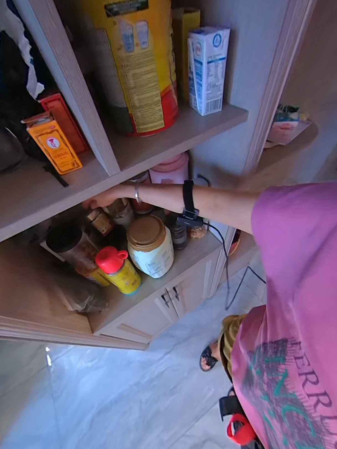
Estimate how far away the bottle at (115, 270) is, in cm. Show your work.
Opposite edges: (103, 248), (135, 292)
True size ≈ 16.2 cm
Apparent size = √((135 - 103)² + (292 - 248)²) = 54 px
Focal length ≈ 180 px
Distance from the camera = focal length × true size / apparent size = 180 × 16.2 / 54 = 54.0 cm
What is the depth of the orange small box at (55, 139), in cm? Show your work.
Opposite edges: (35, 115), (70, 172)
True size ≈ 9.3 cm
Apparent size = √((70 - 35)² + (172 - 115)²) = 67 px
Distance from the camera = focal length × true size / apparent size = 180 × 9.3 / 67 = 25.0 cm
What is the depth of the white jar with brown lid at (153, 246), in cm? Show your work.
Opposite edges: (152, 215), (152, 277)
True size ≈ 19.7 cm
Apparent size = 277 - 215 = 62 px
Distance from the camera = focal length × true size / apparent size = 180 × 19.7 / 62 = 57.2 cm
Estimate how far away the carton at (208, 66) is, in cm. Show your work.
Opposite edges: (211, 26), (201, 115)
True size ≈ 15.5 cm
Apparent size = √((211 - 201)² + (115 - 26)²) = 90 px
Distance from the camera = focal length × true size / apparent size = 180 × 15.5 / 90 = 31.0 cm
